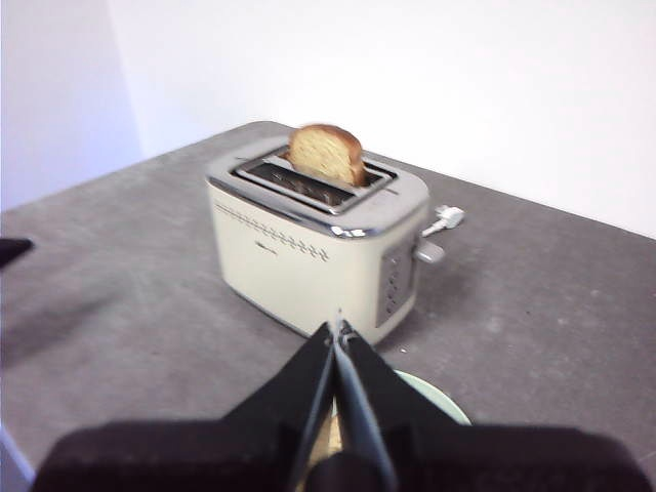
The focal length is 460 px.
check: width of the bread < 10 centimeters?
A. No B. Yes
B
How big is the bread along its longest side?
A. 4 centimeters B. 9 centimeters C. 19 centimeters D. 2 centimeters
B
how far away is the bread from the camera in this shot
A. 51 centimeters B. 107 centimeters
A
